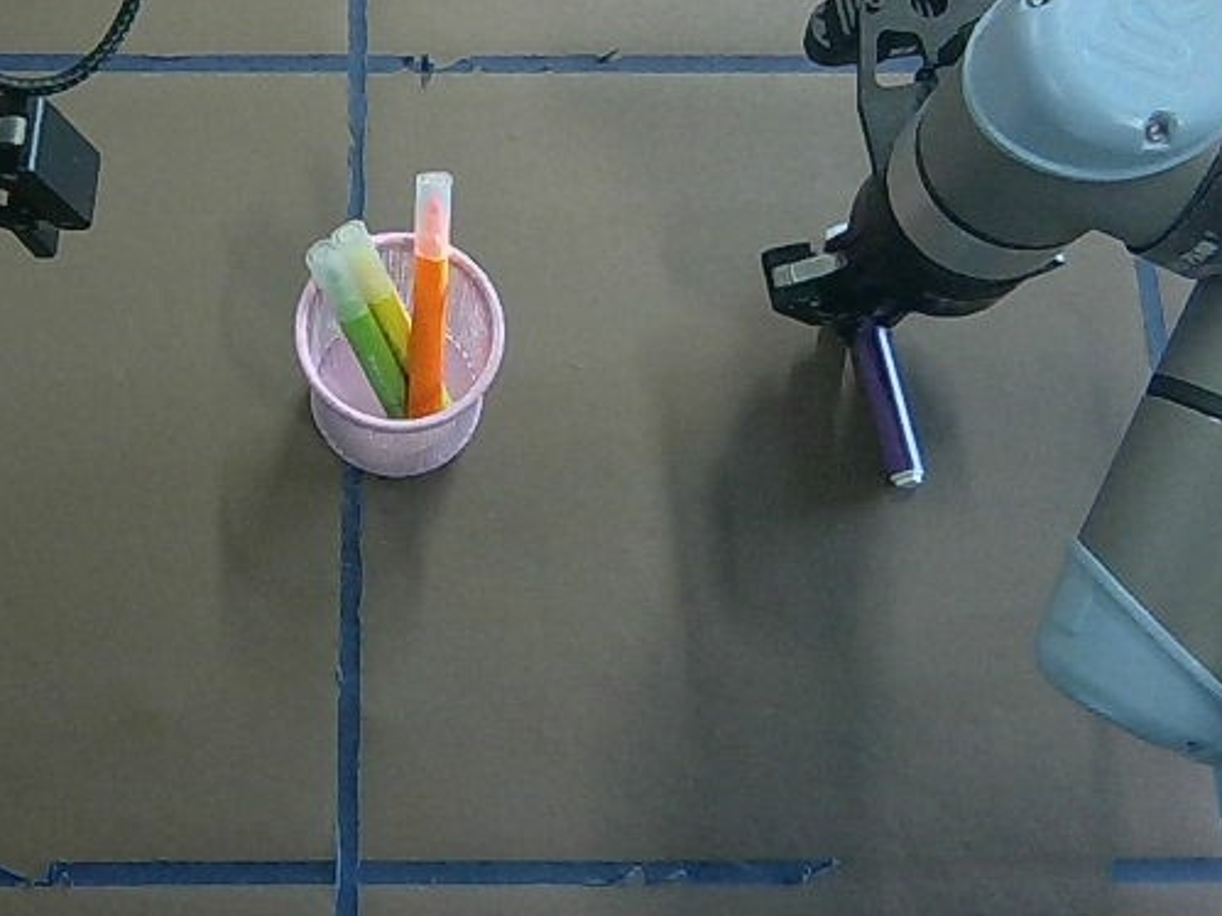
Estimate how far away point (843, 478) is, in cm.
82.0
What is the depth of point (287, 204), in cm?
86.9
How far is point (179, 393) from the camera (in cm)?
83.4
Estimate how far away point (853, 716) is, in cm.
78.4
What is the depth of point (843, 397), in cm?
83.5
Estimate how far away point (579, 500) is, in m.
0.82
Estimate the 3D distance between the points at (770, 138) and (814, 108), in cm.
2.8
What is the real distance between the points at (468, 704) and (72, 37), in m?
0.40
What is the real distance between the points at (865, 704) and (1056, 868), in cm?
10.5
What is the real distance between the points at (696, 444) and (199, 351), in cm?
24.6
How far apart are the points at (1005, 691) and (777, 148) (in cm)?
28.7
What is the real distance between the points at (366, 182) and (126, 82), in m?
0.14
